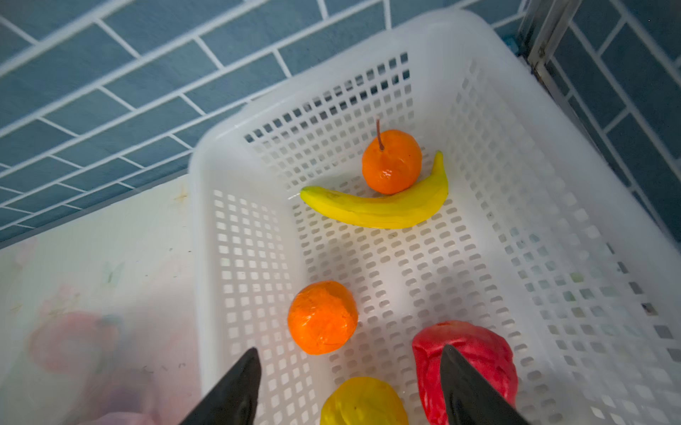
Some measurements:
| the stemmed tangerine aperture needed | 5.8 centimetres |
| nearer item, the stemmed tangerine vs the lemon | the lemon |
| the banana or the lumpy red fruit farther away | the banana |
